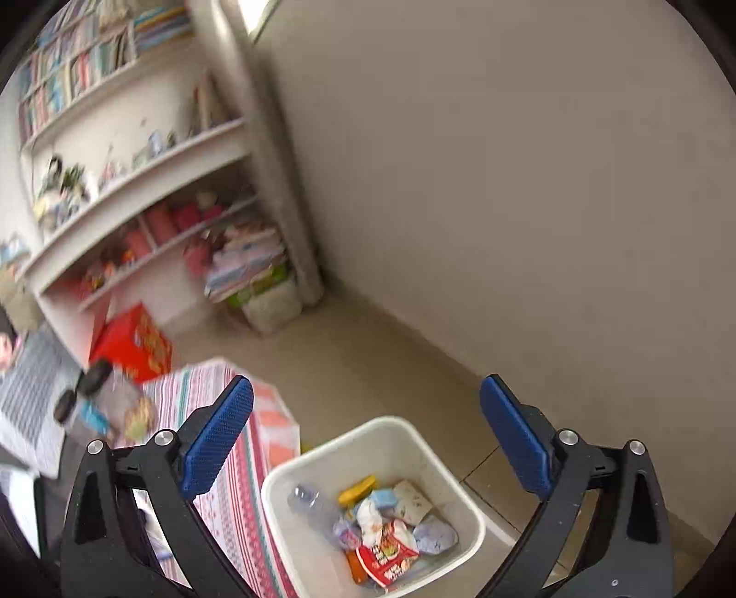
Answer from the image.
I want the one farther from the camera, pixel (317, 400) or pixel (209, 320).
Pixel (209, 320)
Seen from the camera, which is farther off, pixel (427, 150) or pixel (478, 129)?
Pixel (427, 150)
I need the actual distance from pixel (427, 150) to pixel (464, 510), not the on-screen one.
0.502 m
How far from the camera would you say pixel (313, 71) is?
0.512 m
I'd like the distance from the camera to pixel (429, 358).
0.724 m
Find the depth of pixel (464, 510).
0.239 m
